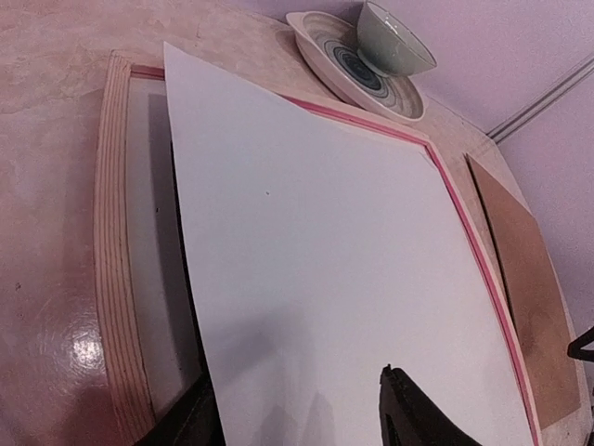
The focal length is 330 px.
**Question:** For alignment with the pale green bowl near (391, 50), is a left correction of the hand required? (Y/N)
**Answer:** N.

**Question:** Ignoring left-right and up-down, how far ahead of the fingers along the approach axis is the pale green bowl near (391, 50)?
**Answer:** The pale green bowl near (391, 50) is 12.8 in ahead.

